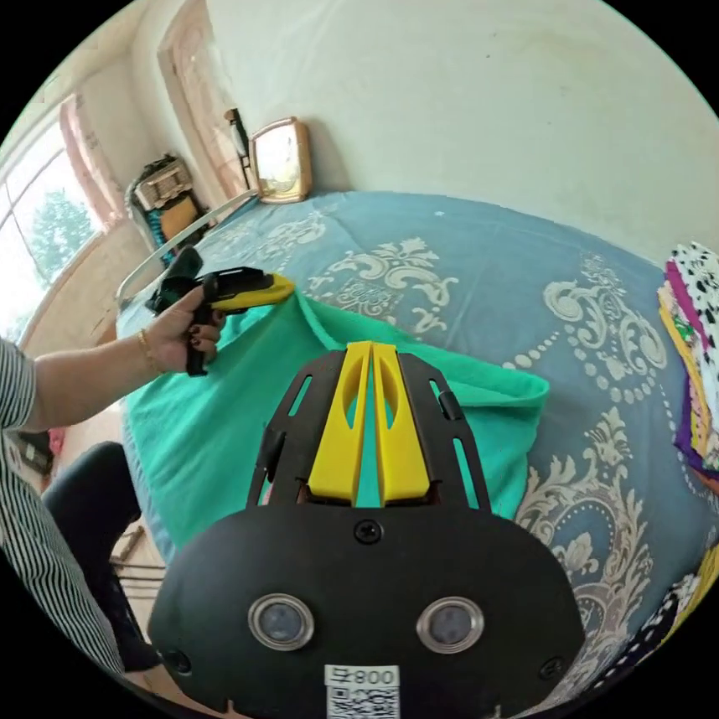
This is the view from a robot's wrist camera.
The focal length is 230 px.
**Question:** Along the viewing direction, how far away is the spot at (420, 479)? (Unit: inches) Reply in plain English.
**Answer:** About 2.4in.

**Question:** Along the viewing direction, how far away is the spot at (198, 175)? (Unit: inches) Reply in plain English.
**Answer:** About 59.0in.

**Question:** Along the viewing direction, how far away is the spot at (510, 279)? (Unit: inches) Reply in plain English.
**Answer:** About 13.7in.

